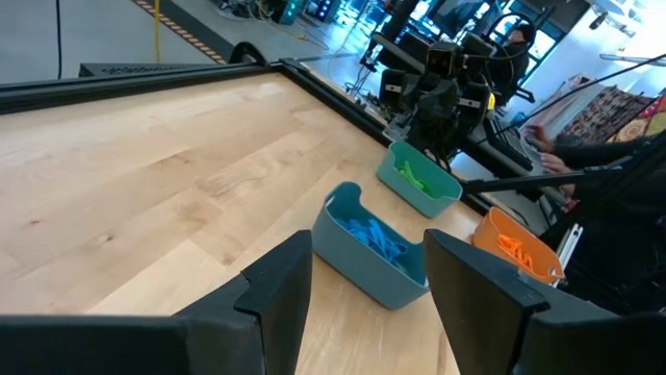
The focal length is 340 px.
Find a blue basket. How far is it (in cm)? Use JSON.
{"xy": [393, 285], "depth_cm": 35.8}
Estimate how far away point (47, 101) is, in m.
0.344
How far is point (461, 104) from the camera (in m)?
0.560
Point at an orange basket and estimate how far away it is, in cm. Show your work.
Location: (501, 238)
Endpoints: (481, 224), (561, 268)
Size in the image = √((561 − 481)² + (268 − 224)²) = 91 px
Real size ≈ 16.8 cm
Depth = focal length × real size ÷ size in the image = 340 × 16.8 ÷ 91 = 62.8 cm
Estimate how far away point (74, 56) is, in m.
1.966
